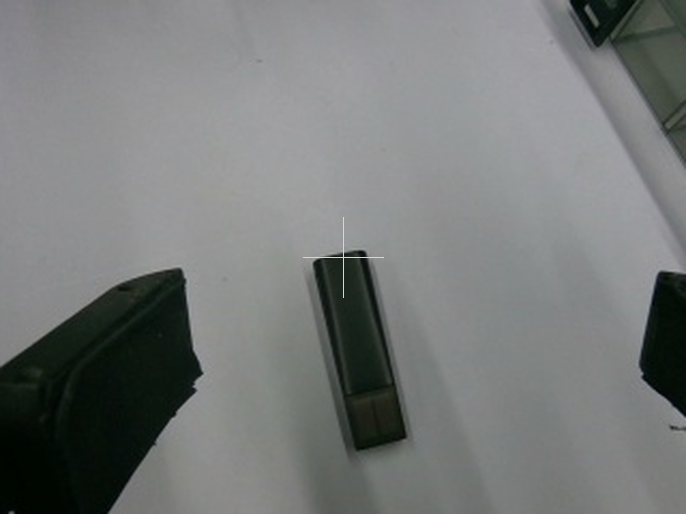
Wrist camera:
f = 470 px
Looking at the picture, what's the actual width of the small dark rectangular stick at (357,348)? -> 0.7 inches
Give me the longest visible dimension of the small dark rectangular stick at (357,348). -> 2.4 inches
